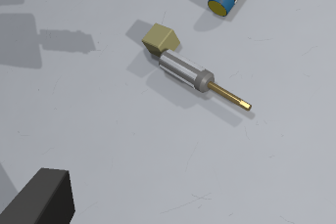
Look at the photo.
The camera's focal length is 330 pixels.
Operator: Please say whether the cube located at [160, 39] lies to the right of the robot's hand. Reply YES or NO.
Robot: NO
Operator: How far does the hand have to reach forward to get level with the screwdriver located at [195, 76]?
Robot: ~21.5 cm
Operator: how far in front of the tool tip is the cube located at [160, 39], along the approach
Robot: ~25.7 cm
